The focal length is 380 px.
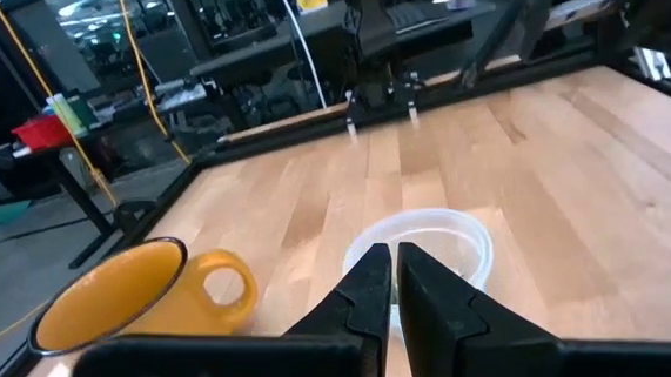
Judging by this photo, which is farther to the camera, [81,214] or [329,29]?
[81,214]

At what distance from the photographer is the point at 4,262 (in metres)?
3.147

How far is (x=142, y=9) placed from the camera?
9.922ft

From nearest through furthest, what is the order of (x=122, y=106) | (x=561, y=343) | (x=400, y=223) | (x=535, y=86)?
(x=561, y=343)
(x=400, y=223)
(x=535, y=86)
(x=122, y=106)

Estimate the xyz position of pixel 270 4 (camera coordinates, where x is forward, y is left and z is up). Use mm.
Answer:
(1080, 180, 516)

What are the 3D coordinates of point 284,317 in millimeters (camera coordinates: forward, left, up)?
(334, 45, -114)

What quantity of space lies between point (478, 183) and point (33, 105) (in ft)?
15.193

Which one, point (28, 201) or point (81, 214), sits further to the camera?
point (28, 201)

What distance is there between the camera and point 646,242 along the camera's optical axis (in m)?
0.278

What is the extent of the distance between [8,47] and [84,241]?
2.022 metres

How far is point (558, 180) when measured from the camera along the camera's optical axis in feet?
1.237

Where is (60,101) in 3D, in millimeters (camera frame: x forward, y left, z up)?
(2075, 1469, 464)

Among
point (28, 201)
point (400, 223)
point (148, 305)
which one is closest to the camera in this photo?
point (148, 305)

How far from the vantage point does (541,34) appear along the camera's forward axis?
0.196 metres

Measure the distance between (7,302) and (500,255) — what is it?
10.714 feet

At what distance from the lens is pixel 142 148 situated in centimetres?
347.4

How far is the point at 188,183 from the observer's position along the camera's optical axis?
2.337 feet

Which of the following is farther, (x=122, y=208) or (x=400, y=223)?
(x=122, y=208)

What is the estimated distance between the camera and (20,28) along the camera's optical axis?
3.367 meters

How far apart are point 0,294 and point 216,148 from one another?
290.8 cm

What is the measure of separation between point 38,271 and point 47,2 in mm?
2236

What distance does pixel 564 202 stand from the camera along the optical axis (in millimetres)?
346

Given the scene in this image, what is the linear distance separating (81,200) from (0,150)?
71.1 centimetres
